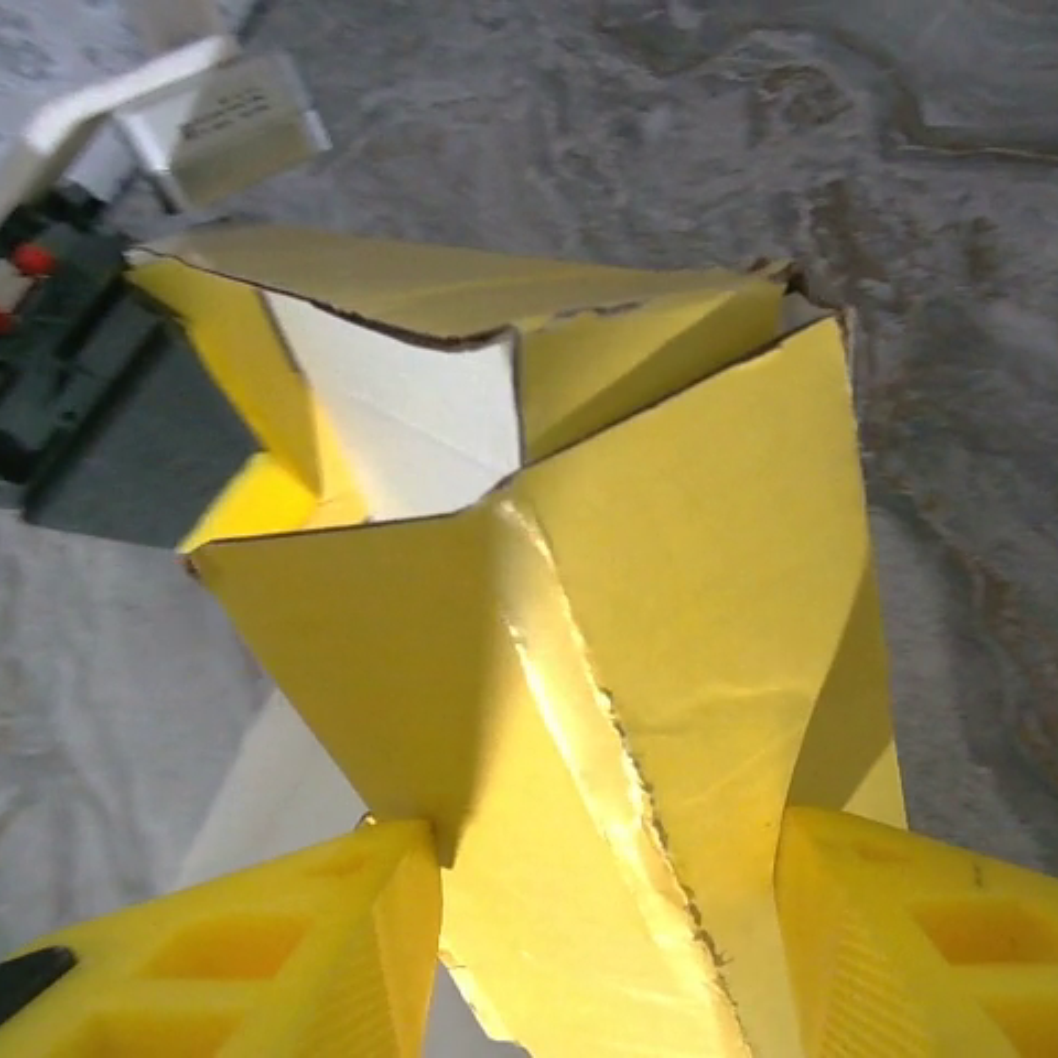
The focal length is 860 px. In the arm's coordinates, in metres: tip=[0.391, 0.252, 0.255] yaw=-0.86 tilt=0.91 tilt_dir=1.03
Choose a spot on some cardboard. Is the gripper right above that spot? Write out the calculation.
Cardboard: pixel (589, 644)
Going straight down, the gripper lands at: (610, 855)
Offset right in the picture ≈ 0.010 m (as if seen from straight overhead; perspective puts the point's pixel left of the landing spot)
Offset up in the picture ≈ 0.015 m
Picture right, in the arm's axes = (cos(yaw), sin(yaw)) = (cos(-0.86), sin(-0.86)) = (0.652, -0.758)
Picture up, in the arm's axes = (-sin(yaw), cos(yaw)) = (0.758, 0.652)
Move = offset right × picture right + offset up × picture up = 0.010 × (0.652, -0.758) + 0.015 × (0.758, 0.652) = (0.018, 0.002) m
Goal = tip + move = (0.391, 0.252) + (0.018, 0.002) = (0.409, 0.254) m
Distance to move = √(0.018² + 0.002²) = 0.018 m
Lined up (within 0.02 m)? 0.018 < 0.02, so yes
